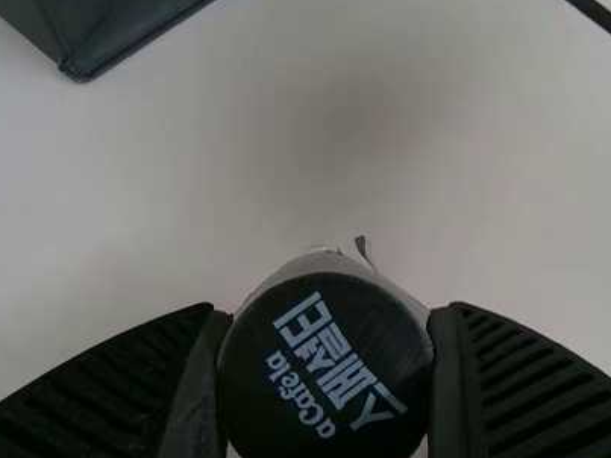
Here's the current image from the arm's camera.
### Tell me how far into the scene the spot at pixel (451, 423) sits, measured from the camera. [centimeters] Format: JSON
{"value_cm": 8.7}

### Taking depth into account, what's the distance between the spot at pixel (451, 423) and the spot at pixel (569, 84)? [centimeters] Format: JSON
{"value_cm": 33.5}

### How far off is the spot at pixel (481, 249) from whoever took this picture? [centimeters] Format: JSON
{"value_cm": 32.1}

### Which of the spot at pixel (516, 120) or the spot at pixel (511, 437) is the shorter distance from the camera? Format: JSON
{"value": "spot at pixel (511, 437)"}

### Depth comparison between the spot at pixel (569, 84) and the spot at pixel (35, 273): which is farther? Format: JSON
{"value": "spot at pixel (569, 84)"}

